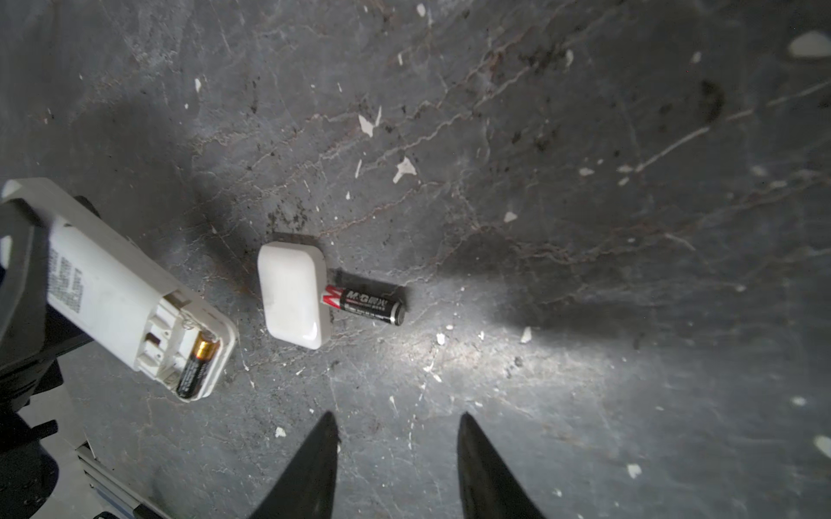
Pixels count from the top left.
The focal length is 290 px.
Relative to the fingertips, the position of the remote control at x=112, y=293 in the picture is higher.
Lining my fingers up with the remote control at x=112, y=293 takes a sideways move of 13.4 cm left.
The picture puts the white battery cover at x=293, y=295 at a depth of 15.3 cm.
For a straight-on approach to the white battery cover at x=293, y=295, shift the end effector 5.4 cm left and 0.3 cm up.
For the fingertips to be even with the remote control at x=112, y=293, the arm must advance 5.6 cm.
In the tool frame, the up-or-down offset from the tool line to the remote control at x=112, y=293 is 1.3 cm up.
